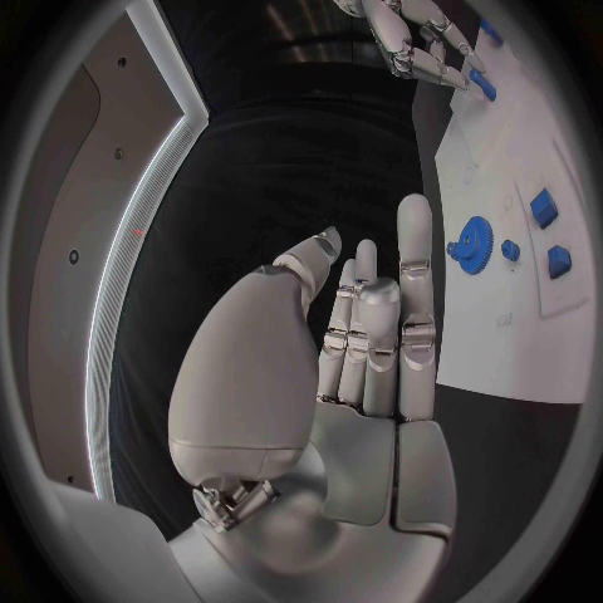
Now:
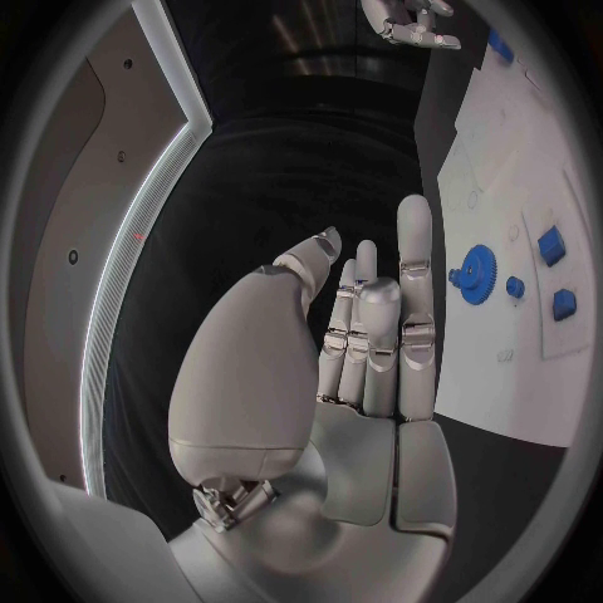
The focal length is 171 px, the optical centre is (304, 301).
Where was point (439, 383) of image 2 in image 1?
[440, 355]
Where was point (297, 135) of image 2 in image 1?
[294, 122]
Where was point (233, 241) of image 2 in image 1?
[233, 229]
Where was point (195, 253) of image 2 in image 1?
[196, 243]
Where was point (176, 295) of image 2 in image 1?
[178, 286]
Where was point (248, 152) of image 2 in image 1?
[245, 141]
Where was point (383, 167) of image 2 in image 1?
[382, 151]
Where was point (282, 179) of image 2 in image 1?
[280, 165]
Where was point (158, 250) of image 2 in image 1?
[159, 244]
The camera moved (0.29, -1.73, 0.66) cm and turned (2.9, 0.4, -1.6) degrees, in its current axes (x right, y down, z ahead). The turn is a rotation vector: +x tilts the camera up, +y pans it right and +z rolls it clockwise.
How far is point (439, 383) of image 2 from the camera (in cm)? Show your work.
Match in image 1: (440, 355)
Lens distortion: too large to triangulate
Depth by eye ≈ 19.9 cm
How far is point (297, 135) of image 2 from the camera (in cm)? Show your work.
Match in image 1: (294, 122)
Lens distortion: small
Without the rotation = (294, 122) rotated by (-2.9, -0.4, 1.6) degrees = (298, 139)
Disparity in y = 139 - 135 = 4 px, too small to triangulate
Depth by eye ≈ 79.3 cm
